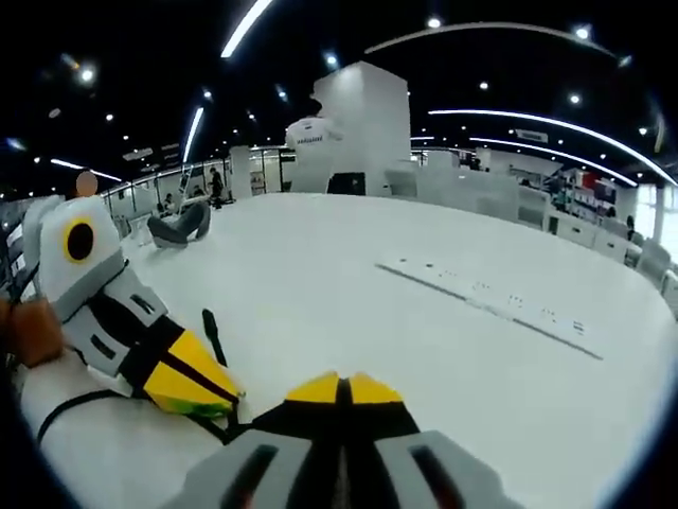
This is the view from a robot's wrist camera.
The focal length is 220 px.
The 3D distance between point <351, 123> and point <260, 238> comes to two hundred fifty-two centimetres.
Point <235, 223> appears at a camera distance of fifty-seven centimetres.
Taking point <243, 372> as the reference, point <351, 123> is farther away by two hundred fourteen centimetres.
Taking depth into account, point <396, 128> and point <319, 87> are one hundred twenty-four centimetres apart.
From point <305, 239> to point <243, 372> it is twenty-nine centimetres.
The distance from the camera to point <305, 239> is thirty-eight centimetres.
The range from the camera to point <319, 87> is two hundred thirty-two centimetres.
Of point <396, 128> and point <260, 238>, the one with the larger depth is point <396, 128>.
